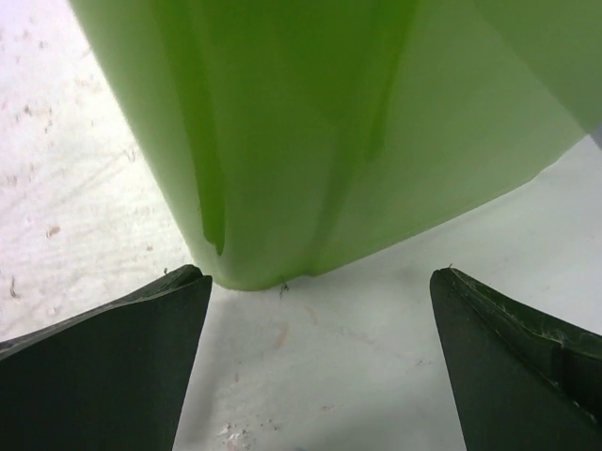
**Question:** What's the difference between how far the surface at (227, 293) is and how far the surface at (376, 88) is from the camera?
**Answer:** 0.10 meters

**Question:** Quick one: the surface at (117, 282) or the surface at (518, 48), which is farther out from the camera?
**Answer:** the surface at (117, 282)

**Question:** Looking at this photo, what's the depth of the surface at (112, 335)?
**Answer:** 0.09 meters

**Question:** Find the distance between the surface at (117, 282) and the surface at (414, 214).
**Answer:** 0.13 meters

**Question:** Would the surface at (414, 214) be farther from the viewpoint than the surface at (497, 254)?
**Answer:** no

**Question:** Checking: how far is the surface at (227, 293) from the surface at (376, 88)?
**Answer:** 0.13 meters

